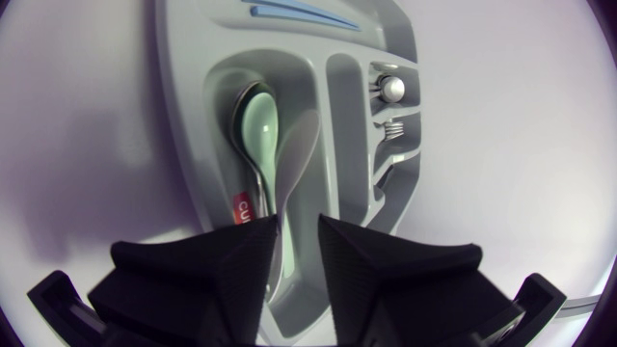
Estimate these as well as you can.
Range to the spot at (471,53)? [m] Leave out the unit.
0.359
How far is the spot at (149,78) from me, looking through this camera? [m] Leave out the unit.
0.075
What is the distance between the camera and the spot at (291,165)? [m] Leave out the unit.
0.122
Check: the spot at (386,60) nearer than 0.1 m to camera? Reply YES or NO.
NO.
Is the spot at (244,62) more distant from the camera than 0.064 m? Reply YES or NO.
YES.
